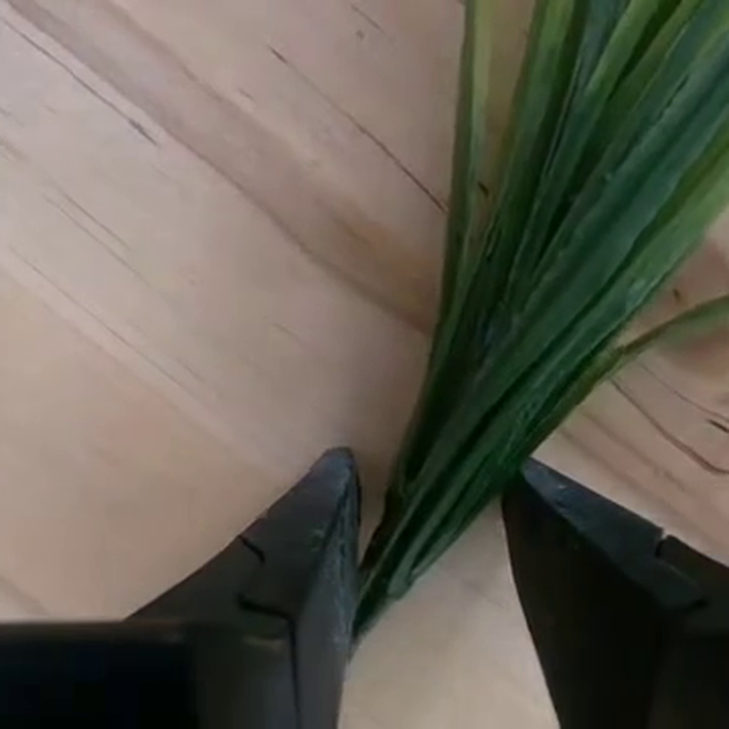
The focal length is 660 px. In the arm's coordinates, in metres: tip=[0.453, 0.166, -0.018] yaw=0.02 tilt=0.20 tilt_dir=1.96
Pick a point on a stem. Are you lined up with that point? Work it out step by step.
Stem: at (424, 515)
Going straight down, the gripper lands at: (441, 475)
Gap right in the picture ≈ -0.003 m
Gap up in the picture ≈ -0.001 m
Picture right, in the arm's axes = (cos(yaw), sin(yaw)) = (cos(0.02), sin(0.02)) = (1.000, 0.020)
Picture up, in the arm's axes = (-sin(yaw), cos(yaw)) = (-0.020, 1.000)
Move = gap right × picture right + gap up × picture up = -0.003 × (1.000, 0.020) + (-0.001) × (-0.020, 1.000) = (-0.003, -0.001) m
New position = tip + move = (0.453, 0.166) + (-0.003, -0.001) = (0.450, 0.165) m
Length of the move = √((-0.003)² + (-0.001)²) = 0.003 m
Lined up (within 0.02 m)? 0.003 < 0.02, so yes
